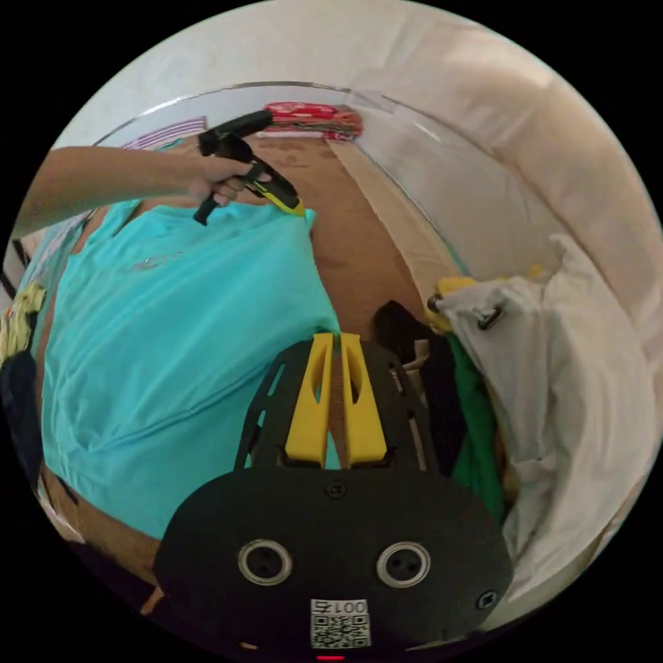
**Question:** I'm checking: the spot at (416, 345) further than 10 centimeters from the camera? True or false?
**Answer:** true

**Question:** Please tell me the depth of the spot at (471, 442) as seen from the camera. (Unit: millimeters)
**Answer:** roughly 146 millimeters

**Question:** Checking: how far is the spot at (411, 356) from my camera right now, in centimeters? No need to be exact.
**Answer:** roughly 22 centimeters

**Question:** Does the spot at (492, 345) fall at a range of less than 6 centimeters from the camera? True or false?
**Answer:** false

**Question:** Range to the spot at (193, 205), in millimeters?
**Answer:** roughly 304 millimeters

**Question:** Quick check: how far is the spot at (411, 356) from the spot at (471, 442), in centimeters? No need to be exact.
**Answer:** roughly 12 centimeters

